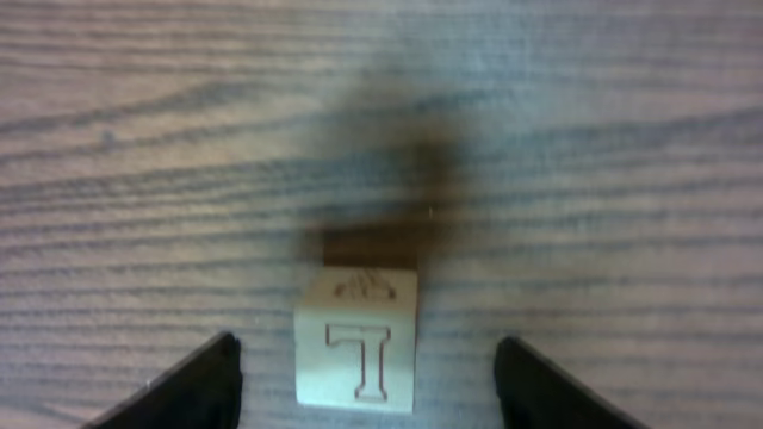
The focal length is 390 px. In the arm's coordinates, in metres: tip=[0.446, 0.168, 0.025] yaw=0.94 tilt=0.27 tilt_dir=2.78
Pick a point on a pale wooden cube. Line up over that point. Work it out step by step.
Pale wooden cube: pixel (355, 308)
Going straight down, the gripper lands at: (377, 353)
Offset right in the image ≈ -0.005 m
Offset up in the image ≈ 0.012 m
Image right, in the arm's axes = (cos(yaw), sin(yaw)) = (cos(0.94), sin(0.94)) = (0.590, 0.808)
Image up, in the arm's axes = (-sin(yaw), cos(yaw)) = (-0.808, 0.590)
Move = offset right · image right + offset up · image up = -0.005 · (0.590, 0.808) + 0.012 · (-0.808, 0.590) = (-0.013, 0.003) m
Goal = tip + move = (0.446, 0.168) + (-0.013, 0.003) = (0.433, 0.171) m
Length of the move = √((-0.013)² + 0.003²) = 0.013 m
Lined up before moving (within 0.02 m)? 0.013 < 0.02, so yes
